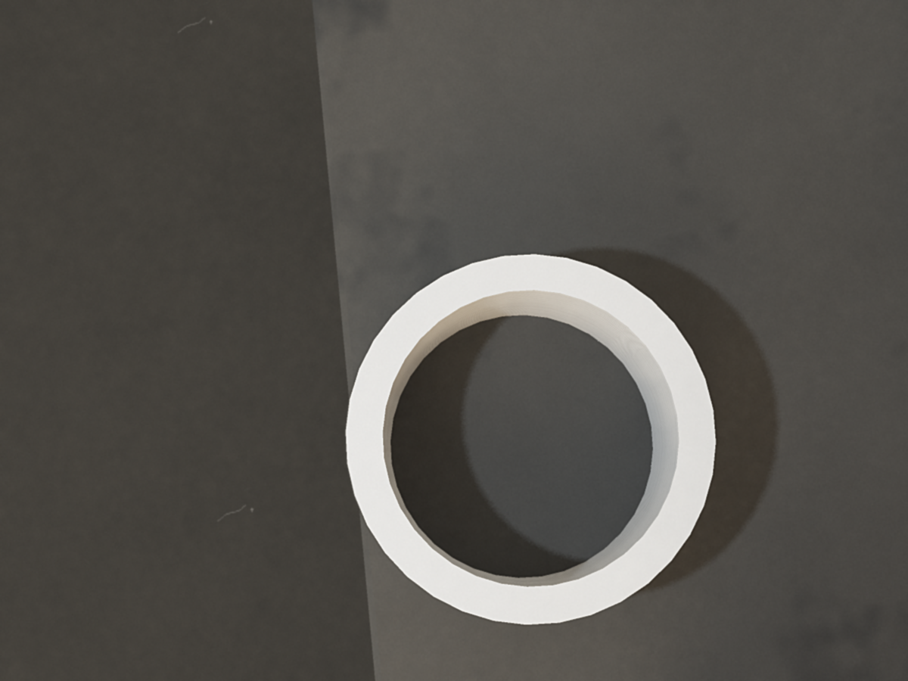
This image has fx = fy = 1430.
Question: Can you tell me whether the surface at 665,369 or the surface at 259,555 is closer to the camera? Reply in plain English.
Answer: That's the surface at 665,369.

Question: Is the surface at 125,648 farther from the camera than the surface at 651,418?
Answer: Yes

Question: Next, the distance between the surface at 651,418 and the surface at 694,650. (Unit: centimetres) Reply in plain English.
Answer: ~6.7 centimetres

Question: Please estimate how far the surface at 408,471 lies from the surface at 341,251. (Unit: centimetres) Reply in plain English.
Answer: Just about 6.7 centimetres.

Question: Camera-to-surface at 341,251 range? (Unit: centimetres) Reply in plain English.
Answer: Close to 42.0 centimetres.

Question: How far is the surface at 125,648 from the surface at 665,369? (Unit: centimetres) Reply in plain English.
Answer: Roughly 74.1 centimetres.

